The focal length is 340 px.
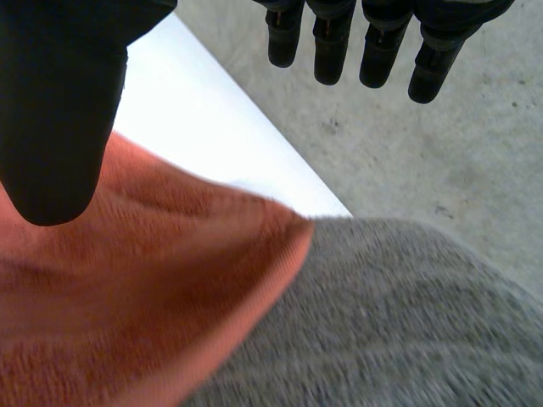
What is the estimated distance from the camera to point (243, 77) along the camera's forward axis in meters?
0.578

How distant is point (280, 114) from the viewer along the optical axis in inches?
22.16

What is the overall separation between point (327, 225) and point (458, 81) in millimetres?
358

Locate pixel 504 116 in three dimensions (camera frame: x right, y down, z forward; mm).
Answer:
(312, -111, 437)

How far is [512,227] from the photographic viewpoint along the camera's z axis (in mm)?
458

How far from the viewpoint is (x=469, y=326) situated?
12.8 centimetres

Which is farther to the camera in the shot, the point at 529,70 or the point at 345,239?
the point at 529,70

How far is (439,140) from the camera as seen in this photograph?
1.555ft

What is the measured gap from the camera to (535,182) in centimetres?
43.7

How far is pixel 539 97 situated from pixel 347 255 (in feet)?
1.335

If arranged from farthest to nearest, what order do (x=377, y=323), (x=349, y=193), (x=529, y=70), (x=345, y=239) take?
1. (x=349, y=193)
2. (x=529, y=70)
3. (x=345, y=239)
4. (x=377, y=323)

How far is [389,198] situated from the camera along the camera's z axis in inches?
20.42

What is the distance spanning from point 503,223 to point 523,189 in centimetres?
5.2

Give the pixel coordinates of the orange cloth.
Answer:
(153, 270)

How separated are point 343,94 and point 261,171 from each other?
20.4 centimetres

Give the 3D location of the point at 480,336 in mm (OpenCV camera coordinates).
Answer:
(79, 51, 124)

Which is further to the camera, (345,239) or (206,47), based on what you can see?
(206,47)

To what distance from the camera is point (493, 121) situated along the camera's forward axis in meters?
0.443
